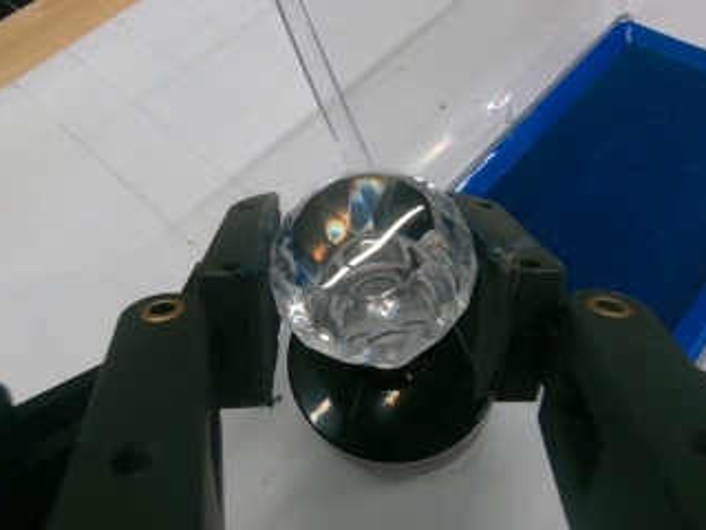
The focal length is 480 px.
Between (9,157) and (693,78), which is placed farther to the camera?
(9,157)

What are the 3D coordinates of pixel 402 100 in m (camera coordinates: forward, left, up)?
(0.204, -0.021, 0.070)

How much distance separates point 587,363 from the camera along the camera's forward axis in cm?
7.0

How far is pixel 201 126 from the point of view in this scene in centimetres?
20.8

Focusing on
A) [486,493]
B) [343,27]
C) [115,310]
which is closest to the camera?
[486,493]

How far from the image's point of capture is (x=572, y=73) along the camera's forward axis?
0.179m

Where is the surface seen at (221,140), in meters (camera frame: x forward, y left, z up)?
(0.203, 0.056, 0.053)

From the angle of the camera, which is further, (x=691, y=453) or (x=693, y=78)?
(x=693, y=78)

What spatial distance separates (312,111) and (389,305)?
0.459 feet

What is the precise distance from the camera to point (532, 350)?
88mm

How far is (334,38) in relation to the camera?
229 mm

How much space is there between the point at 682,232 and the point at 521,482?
0.089 meters

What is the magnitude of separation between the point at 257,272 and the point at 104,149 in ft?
0.537

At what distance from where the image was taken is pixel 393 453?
11.6 cm

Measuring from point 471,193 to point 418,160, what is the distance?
37 millimetres

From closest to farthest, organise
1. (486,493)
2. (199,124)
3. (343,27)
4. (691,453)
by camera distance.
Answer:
(691,453) < (486,493) < (199,124) < (343,27)

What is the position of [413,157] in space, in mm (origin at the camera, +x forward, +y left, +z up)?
(189, -24, 42)

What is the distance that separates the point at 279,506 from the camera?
132 mm

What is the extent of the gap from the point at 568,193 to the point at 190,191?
0.458ft

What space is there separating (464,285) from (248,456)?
8.7cm

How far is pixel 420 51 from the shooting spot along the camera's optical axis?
0.218 meters

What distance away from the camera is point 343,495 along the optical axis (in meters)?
0.132
